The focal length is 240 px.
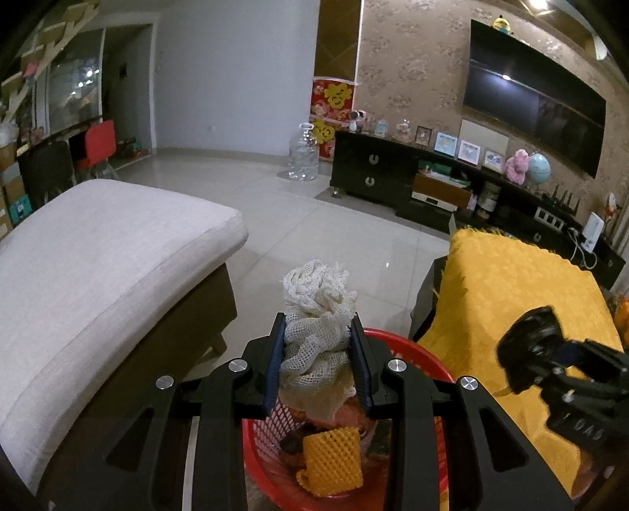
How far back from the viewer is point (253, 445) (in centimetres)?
14.7

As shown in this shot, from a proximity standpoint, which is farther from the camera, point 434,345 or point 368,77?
point 368,77

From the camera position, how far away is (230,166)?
1.989m

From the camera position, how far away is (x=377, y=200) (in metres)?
1.409

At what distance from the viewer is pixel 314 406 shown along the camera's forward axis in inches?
4.00

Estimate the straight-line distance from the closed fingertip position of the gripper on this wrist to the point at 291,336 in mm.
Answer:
34

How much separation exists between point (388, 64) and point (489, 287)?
168.7 centimetres

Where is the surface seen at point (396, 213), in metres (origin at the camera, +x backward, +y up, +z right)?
(-1.400, 0.292, 0.497)

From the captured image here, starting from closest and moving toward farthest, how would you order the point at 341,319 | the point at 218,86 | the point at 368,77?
the point at 341,319, the point at 368,77, the point at 218,86

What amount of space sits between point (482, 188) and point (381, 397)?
1.636 meters

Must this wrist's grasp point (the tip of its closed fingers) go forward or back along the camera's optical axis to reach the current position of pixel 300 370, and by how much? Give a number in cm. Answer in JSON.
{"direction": "back", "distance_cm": 3.8}

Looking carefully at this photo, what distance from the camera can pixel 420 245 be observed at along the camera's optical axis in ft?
3.817

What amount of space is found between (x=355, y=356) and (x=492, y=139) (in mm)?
1842

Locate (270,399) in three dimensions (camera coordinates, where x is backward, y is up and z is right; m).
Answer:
(-0.068, -0.044, -0.014)

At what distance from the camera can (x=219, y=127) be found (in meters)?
2.101

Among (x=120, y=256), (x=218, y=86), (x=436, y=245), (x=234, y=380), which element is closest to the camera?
(x=234, y=380)

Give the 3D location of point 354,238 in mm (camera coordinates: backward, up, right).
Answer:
(-1168, 115, 192)

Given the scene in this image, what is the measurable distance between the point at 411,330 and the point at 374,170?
968mm

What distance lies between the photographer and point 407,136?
3.952 feet

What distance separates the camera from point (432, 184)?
1243 mm

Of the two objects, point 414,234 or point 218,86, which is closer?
point 414,234

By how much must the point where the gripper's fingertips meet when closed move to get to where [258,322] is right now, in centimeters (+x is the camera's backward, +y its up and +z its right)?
(-60.4, -15.5, -17.7)

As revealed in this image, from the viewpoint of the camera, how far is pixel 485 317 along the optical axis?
287 mm

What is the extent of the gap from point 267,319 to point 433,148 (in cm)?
123.5

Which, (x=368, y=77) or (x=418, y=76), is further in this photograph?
(x=368, y=77)

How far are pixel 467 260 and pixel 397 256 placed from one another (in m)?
0.682

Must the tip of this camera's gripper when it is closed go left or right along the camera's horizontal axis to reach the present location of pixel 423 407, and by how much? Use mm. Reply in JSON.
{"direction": "right", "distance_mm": 31}
